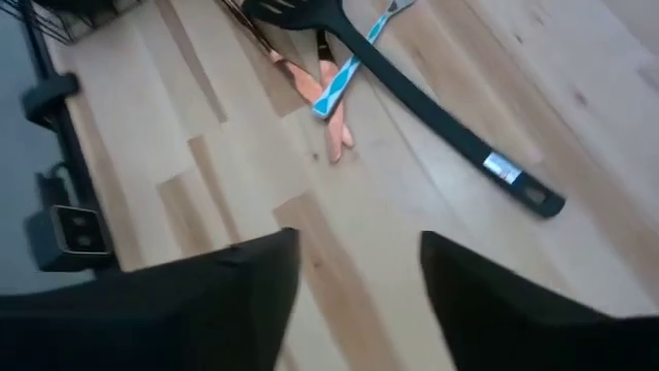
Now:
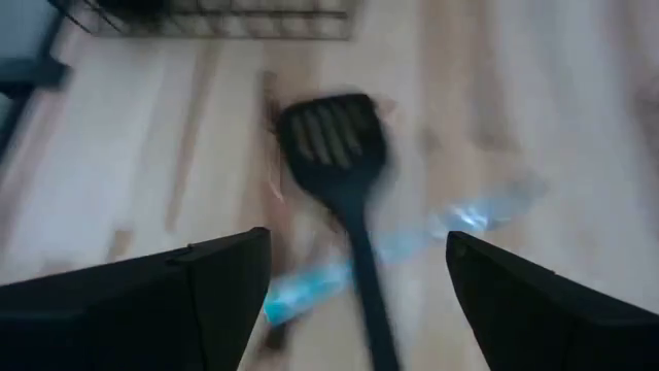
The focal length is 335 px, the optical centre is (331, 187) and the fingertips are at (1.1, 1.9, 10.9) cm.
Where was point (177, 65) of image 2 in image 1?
[153, 30]
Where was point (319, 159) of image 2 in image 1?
[285, 6]
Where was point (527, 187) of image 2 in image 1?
out of view
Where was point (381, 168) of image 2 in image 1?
out of view
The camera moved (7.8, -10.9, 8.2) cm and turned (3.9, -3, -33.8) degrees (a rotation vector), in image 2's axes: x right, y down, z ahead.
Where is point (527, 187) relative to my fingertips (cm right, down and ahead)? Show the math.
In image 1: out of view, so can't triangulate
Depth ≈ 25.9 cm
Right of the camera = (x - centre x) * depth / focal length = (527 - 331) * 25.9 / 335 = 15.2 cm
Down from the camera = (y - centre y) * depth / focal length = (187 - 187) * 25.9 / 335 = 0.0 cm
From the fingertips = (right, down, depth) - fingertips = (15.2, 0.0, 25.9) - (1.1, 1.9, 10.9) = (14.1, -1.9, 15.0) cm
Would closing now pinch that exact spot? no
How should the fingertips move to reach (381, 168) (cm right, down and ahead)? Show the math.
In image 1: out of view, so can't triangulate
Depth ≈ 25.3 cm
Right of the camera = (x - centre x) * depth / focal length = (381 - 331) * 25.3 / 335 = 3.8 cm
Down from the camera = (y - centre y) * depth / focal length = (168 - 187) * 25.3 / 335 = -1.4 cm
From the fingertips = (right, down, depth) - fingertips = (3.8, -1.4, 25.3) - (1.1, 1.9, 10.9) = (2.7, -3.3, 14.4) cm
Would closing now pinch that exact spot? no
